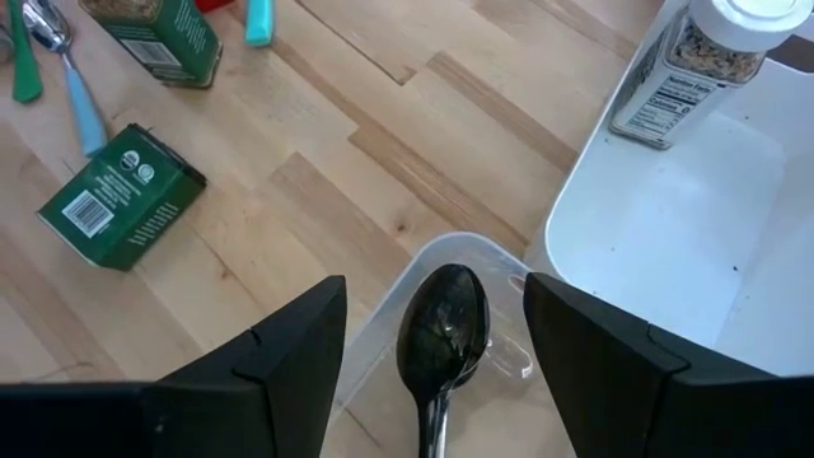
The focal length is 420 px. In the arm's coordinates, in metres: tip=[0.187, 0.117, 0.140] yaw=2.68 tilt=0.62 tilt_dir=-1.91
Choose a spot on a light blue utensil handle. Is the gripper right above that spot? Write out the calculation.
Light blue utensil handle: at (84, 108)
Going straight down, the gripper lands at: (445, 314)
Error right in the picture ≈ -0.260 m
Error up in the picture ≈ 0.151 m
Picture right, in the arm's axes = (cos(yaw), sin(yaw)) = (cos(2.68), sin(2.68)) = (-0.895, 0.445)
Picture up, in the arm's axes = (-sin(yaw), cos(yaw)) = (-0.445, -0.895)
Move = error right × picture right + error up × picture up = -0.260 × (-0.895, 0.445) + 0.151 × (-0.445, -0.895) = (0.166, -0.251) m
New position = tip + move = (0.187, 0.117) + (0.166, -0.251) = (0.353, -0.134) m
Distance to move = √(0.166² + (-0.251)²) = 0.301 m
Lined up (within 0.02 m)? 0.301 ≥ 0.02, so no
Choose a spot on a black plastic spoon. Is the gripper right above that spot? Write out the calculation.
Black plastic spoon: at (443, 327)
Going straight down, the gripper lands at: (445, 314)
Error right in the picture ≈ -0.001 m
Error up in the picture ≈ -0.006 m
Picture right, in the arm's axes = (cos(yaw), sin(yaw)) = (cos(2.68), sin(2.68)) = (-0.895, 0.445)
Picture up, in the arm's axes = (-sin(yaw), cos(yaw)) = (-0.445, -0.895)
Move = error right × picture right + error up × picture up = -0.001 × (-0.895, 0.445) + (-0.006) × (-0.445, -0.895) = (0.004, 0.005) m
New position = tip + move = (0.187, 0.117) + (0.004, 0.005) = (0.191, 0.122) m
Distance to move = √(0.004² + 0.005²) = 0.006 m
Lined up (within 0.02 m)? 0.006 < 0.02, so yes
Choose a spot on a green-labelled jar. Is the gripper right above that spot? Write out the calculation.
Green-labelled jar: at (151, 31)
Going straight down, the gripper lands at: (445, 314)
Error right in the picture ≈ -0.173 m
Error up in the picture ≈ 0.169 m
Picture right, in the arm's axes = (cos(yaw), sin(yaw)) = (cos(2.68), sin(2.68)) = (-0.895, 0.445)
Picture up, in the arm's axes = (-sin(yaw), cos(yaw)) = (-0.445, -0.895)
Move = error right × picture right + error up × picture up = -0.173 × (-0.895, 0.445) + 0.169 × (-0.445, -0.895) = (0.080, -0.228) m
New position = tip + move = (0.187, 0.117) + (0.080, -0.228) = (0.267, -0.111) m
Distance to move = √(0.080² + (-0.228)²) = 0.242 m
Lined up (within 0.02 m)? 0.242 ≥ 0.02, so no
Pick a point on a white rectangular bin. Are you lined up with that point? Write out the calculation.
White rectangular bin: at (712, 242)
Going straight down, the gripper lands at: (445, 314)
Error right in the picture ≈ 0.172 m
Error up in the picture ≈ 0.047 m
Picture right, in the arm's axes = (cos(yaw), sin(yaw)) = (cos(2.68), sin(2.68)) = (-0.895, 0.445)
Picture up, in the arm's axes = (-sin(yaw), cos(yaw)) = (-0.445, -0.895)
Move = error right × picture right + error up × picture up = 0.172 × (-0.895, 0.445) + 0.047 × (-0.445, -0.895) = (-0.175, 0.034) m
New position = tip + move = (0.187, 0.117) + (-0.175, 0.034) = (0.012, 0.151) m
Distance to move = √((-0.175)² + 0.034²) = 0.178 m
Lined up (within 0.02 m)? 0.178 ≥ 0.02, so no
